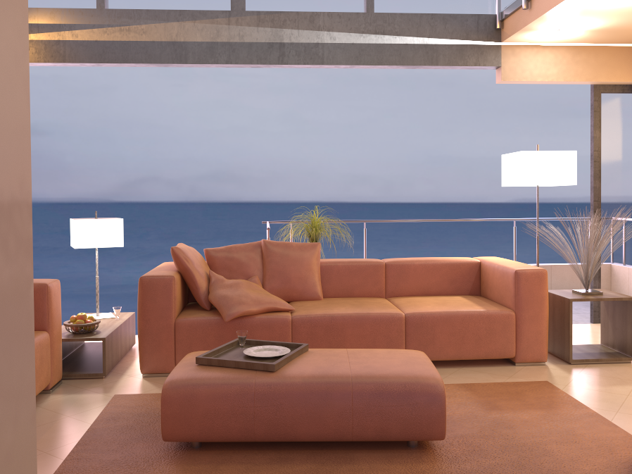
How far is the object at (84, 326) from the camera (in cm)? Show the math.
Edge pixels: (63, 325), (99, 324)
Real span: about 24.5 cm
Span in the image = sqrt((99 - 63)^2 + (325 - 324)^2) = 36 px
Focal length: about 620 px
Distance from the camera = focal length * real span / span in the image = 620 * 24.5 / 36 = 421.9 cm
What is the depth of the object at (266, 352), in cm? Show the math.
Edge pixels: (243, 352), (290, 350)
Real span: about 23.9 cm
Span in the image = sqrt((290 - 243)^2 + (352 - 350)^2) = 47 px
Distance from the camera = focal length * real span / span in the image = 620 * 23.9 / 47 = 315.3 cm
